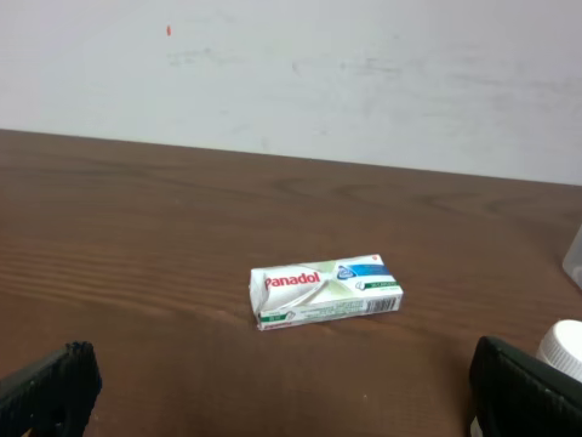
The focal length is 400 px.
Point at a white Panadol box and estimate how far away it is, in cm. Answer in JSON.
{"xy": [312, 291], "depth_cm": 31.8}
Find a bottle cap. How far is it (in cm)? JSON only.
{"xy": [581, 351], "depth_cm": 17.7}
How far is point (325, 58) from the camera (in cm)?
53.1
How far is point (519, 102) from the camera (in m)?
0.538
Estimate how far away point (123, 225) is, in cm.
43.0
